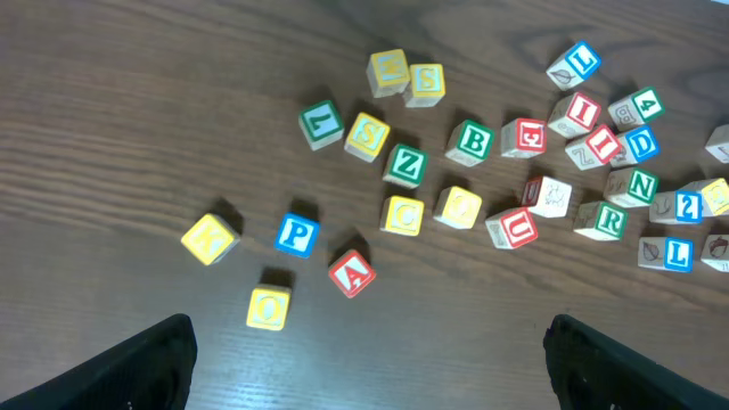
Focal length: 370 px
**Question:** Check whether the white picture cube at (545, 198) sits less than 60 cm away from the jaw tips.
**Answer:** Yes.

**Question:** How far past the fingertips, in the pointing direction, is the yellow block at (267, 309)? Give it in centimetres. Tell me briefly.
**Answer:** The axial distance from the jaws to the yellow block at (267, 309) is 15.9 cm.

**Question:** left/right distance from the fingertips to the yellow block at (267, 309)
Give it in centimetres. Tell me briefly.
**Answer:** Measured left/right from the fingertips, the yellow block at (267, 309) sits 8.0 cm to the left.

